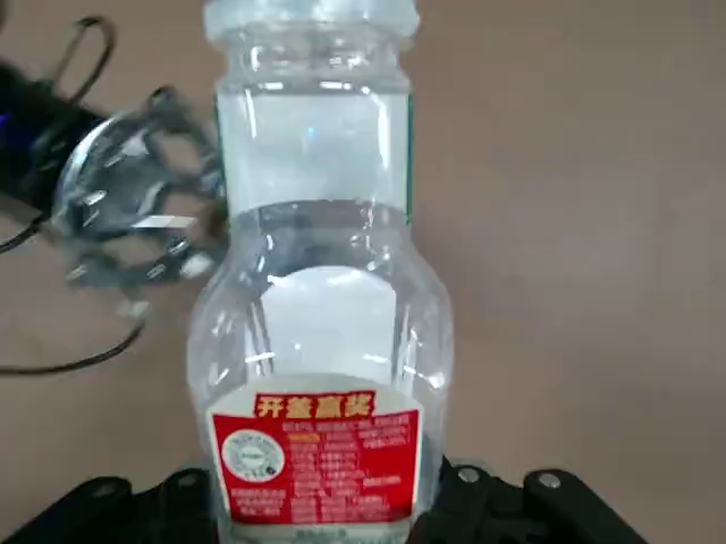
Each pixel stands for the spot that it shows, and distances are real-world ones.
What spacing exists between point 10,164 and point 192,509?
275mm

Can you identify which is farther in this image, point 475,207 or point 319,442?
point 475,207

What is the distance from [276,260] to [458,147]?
0.511 metres

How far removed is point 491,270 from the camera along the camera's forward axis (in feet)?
1.881

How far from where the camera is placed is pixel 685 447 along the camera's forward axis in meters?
0.553

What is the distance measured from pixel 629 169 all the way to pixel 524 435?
373 millimetres

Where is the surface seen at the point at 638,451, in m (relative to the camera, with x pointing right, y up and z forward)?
(0.349, -0.227, 0.555)

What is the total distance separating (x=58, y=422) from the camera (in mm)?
594

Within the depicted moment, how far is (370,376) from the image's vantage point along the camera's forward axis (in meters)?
0.109

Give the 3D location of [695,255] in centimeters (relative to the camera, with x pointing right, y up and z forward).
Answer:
(42.7, 2.4, 56.1)

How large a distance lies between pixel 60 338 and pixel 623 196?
2.556 ft

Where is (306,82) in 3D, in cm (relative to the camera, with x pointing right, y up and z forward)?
(-1.6, 5.4, 12.2)

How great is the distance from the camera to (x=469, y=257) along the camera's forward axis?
576 millimetres

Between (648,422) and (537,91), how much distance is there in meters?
0.453

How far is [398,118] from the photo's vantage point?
0.128 metres

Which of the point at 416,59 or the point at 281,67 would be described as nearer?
the point at 281,67

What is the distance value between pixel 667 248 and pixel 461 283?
270 mm

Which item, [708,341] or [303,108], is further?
[708,341]

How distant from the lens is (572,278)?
568 mm

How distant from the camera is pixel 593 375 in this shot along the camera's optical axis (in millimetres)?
562

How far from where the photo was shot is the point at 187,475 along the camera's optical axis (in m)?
0.119
